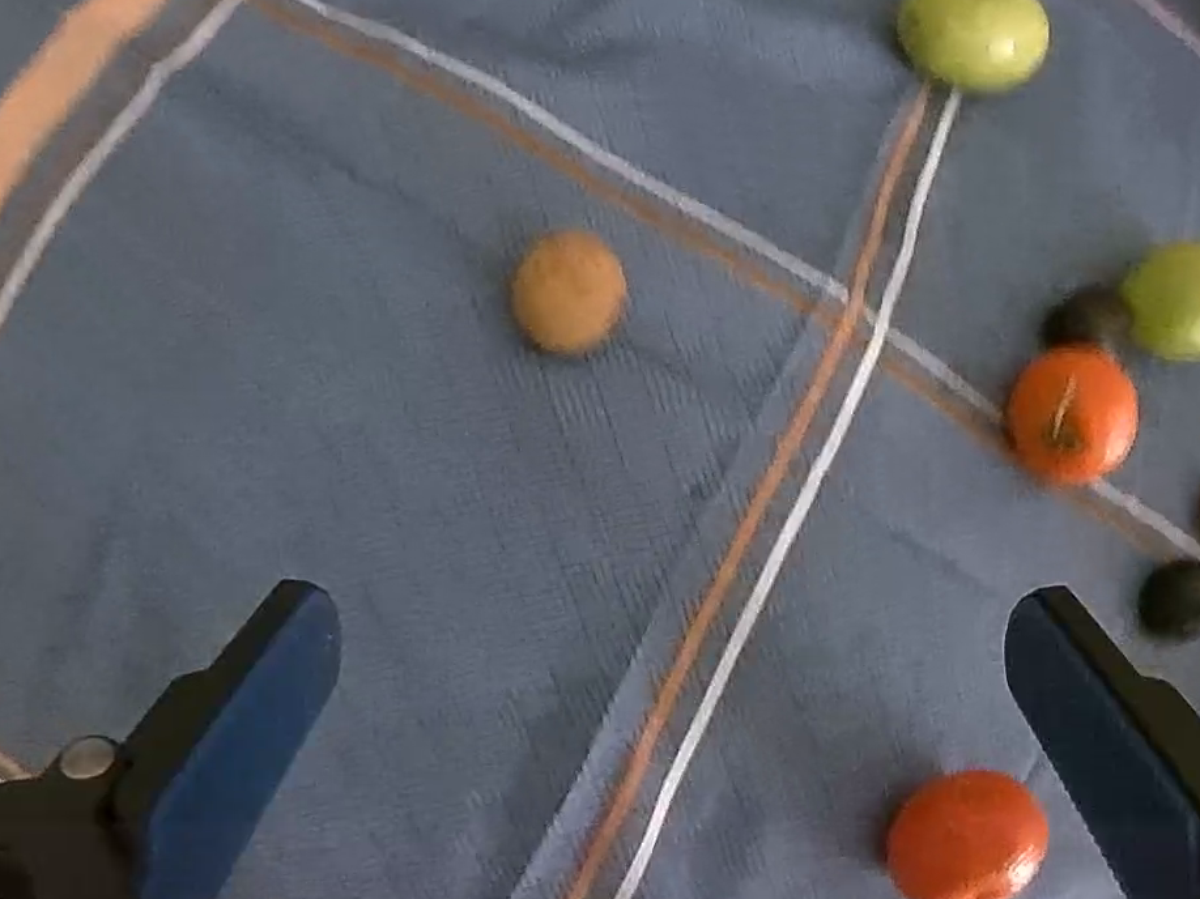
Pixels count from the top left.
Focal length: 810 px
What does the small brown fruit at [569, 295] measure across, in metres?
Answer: 0.027 m
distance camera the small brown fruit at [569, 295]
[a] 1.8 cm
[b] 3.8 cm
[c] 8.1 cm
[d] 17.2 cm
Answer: d
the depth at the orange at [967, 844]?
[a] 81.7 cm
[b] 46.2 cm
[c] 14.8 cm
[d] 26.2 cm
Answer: c
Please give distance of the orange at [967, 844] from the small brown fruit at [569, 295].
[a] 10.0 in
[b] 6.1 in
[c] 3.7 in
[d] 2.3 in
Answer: b
